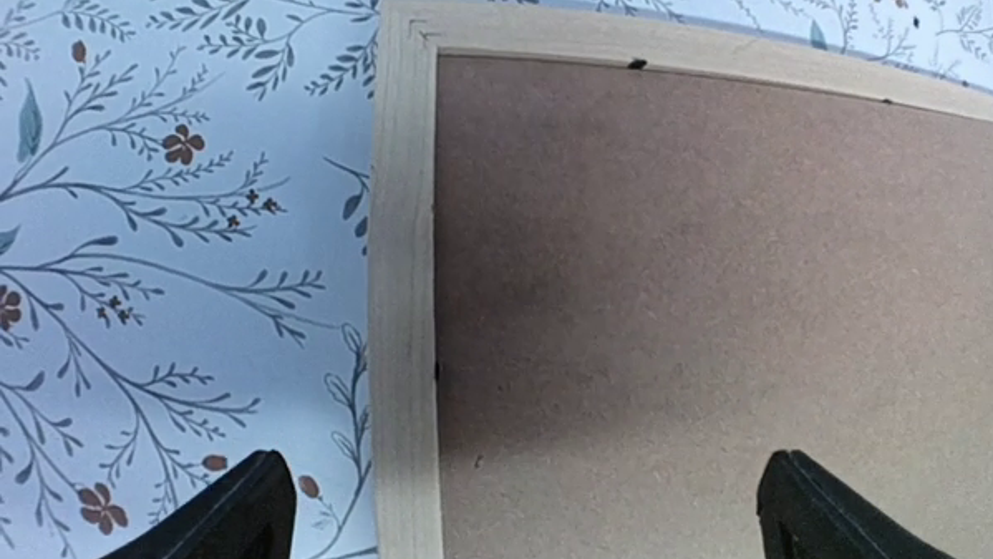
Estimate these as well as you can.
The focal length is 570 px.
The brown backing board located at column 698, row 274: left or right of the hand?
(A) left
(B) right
B
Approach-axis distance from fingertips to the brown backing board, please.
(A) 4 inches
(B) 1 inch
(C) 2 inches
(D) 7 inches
A
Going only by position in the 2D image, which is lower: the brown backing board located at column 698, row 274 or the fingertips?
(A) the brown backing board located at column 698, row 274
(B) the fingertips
B
